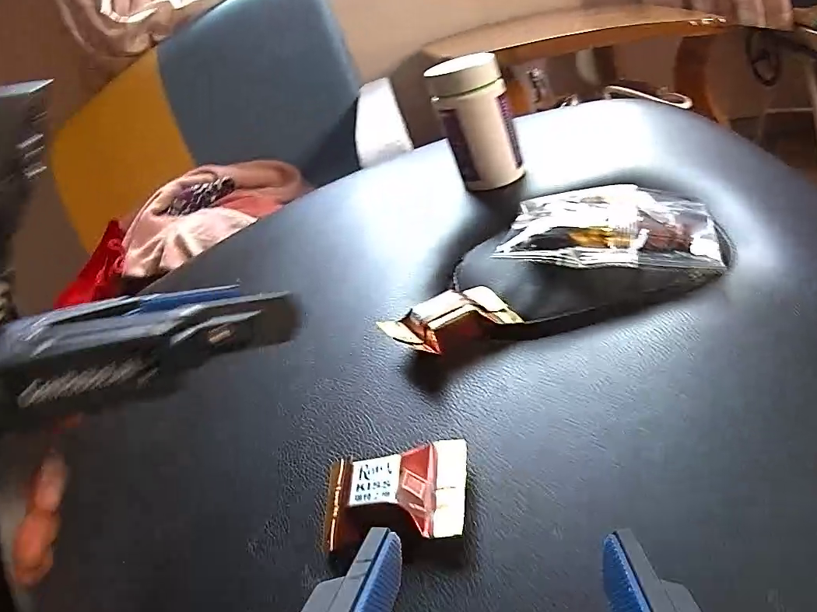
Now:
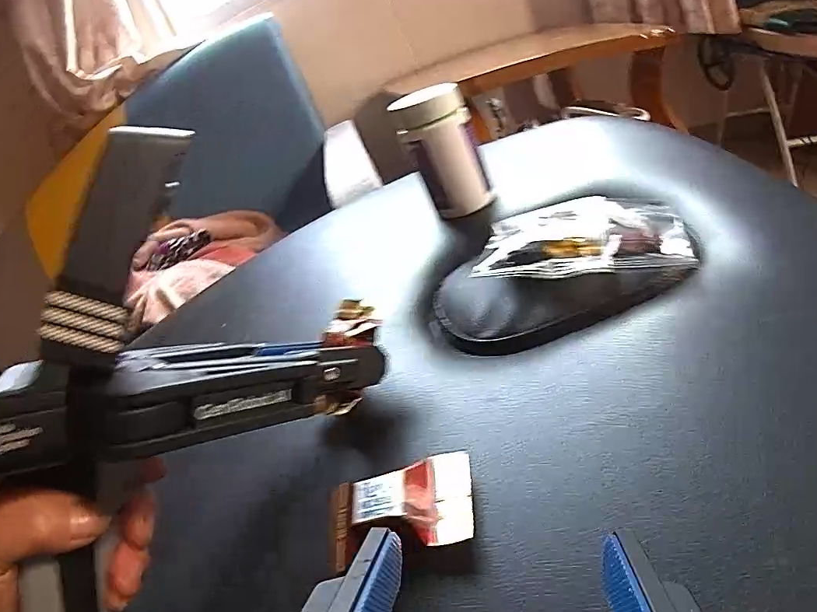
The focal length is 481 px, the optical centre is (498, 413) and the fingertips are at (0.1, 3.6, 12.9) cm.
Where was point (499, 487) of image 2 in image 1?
[499, 478]
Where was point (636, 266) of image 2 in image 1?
[661, 264]
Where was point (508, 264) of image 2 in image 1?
[530, 247]
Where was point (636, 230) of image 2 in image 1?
[666, 226]
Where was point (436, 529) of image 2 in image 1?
[433, 519]
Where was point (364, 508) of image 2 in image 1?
[360, 490]
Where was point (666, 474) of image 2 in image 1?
[672, 479]
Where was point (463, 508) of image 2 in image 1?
[462, 499]
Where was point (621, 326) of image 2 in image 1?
[640, 325]
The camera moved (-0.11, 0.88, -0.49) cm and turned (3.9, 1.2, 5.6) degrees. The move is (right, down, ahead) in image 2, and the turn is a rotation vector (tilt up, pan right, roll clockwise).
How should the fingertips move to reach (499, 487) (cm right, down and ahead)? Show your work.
Same point in image 1: (499, 478)
Lens distortion: small
Without the rotation = (499, 478) rotated by (-3.9, -1.2, -5.6) degrees = (497, 512)
Shift in y = 512 - 487 = 25 px
Pixels from centre = 512 - 413 = 99 px
Depth = (focal length * move down - pixels from centre * move ahead) / shift = (481 * 0.88 - 99 * (-0.49)) / 25 = (423.28 - (-48.51)) / 25 = 471.79 / 25 = 18.9 cm
Right of the camera = (x - centre x) * depth / focal length = (499 - 498) * 18.9 / 481 = 0.0 cm
Down from the camera = (y - centre y) * depth / focal length = (487 - 413) * 18.9 / 481 = 2.9 cm
Offset = (right, down, depth) - fingertips = (0.0, 2.9, 18.9) - (0.1, 3.6, 12.9) = (-0.1, -0.7, 6.0) cm
Would the fingertips close on that exact spot? no
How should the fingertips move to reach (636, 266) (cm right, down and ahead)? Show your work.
Same point in image 1: (661, 264)
Lens distortion: too large to triangulate
Estimated depth: about 22.4 cm
Right of the camera: about 6.8 cm
Down from the camera: about -7.3 cm
Offset = (right, down, depth) - fingertips = (6.8, -7.3, 22.4) - (0.1, 3.6, 12.9) = (6.7, -10.9, 9.5) cm
Would the fingertips close on that exact spot? no
